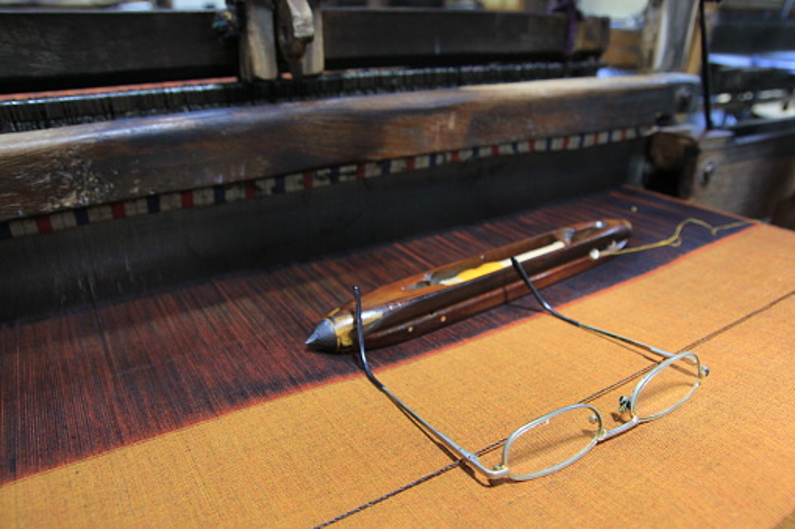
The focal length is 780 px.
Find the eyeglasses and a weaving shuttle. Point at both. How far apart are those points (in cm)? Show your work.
Eyeglasses: pixel (566, 422), depth ≈ 39.2 cm
Weaving shuttle: pixel (469, 284), depth ≈ 49.7 cm
Difference across the image ≈ 7.7 cm
Depth difference = 49.7 - 39.2 = 10.5 cm
Total distance = √(difference across the image² + depth difference²) = √(7.7² + 10.5²) = 13.0 cm
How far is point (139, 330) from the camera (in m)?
0.476
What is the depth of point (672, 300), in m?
0.523
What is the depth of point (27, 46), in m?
0.447
